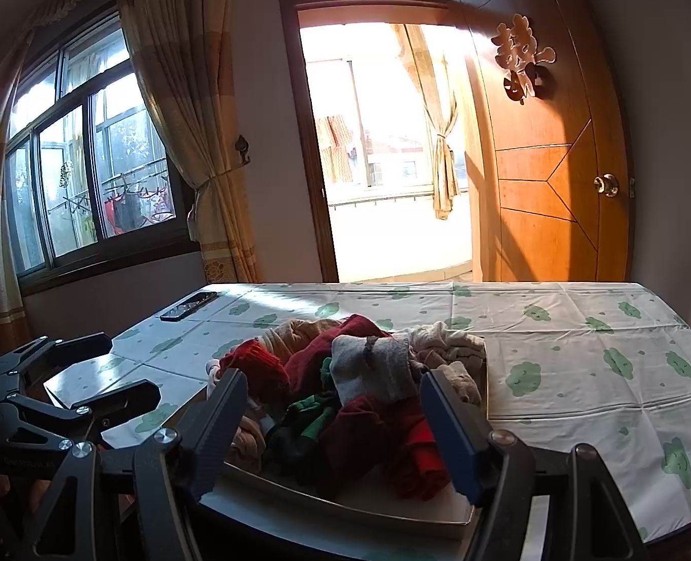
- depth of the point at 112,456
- Approx. 2.3 inches.
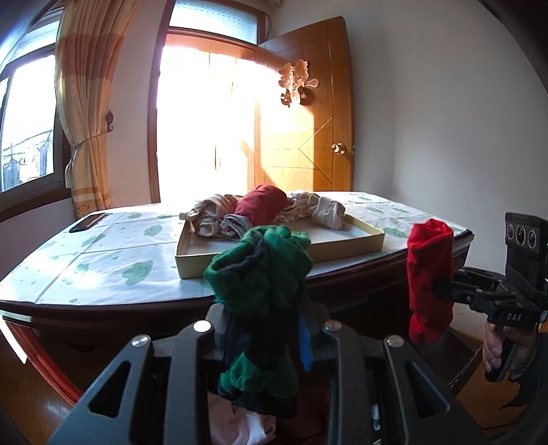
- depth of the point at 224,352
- Approx. 2.8 inches.
